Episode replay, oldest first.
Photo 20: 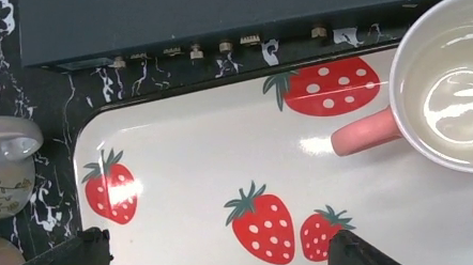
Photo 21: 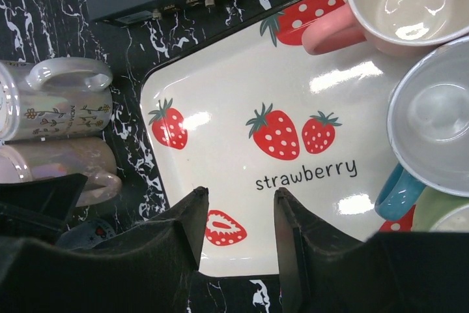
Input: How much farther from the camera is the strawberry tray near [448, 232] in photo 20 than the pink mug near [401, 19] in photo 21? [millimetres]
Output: 80mm
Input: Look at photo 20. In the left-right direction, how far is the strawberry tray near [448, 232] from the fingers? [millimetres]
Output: 147mm right
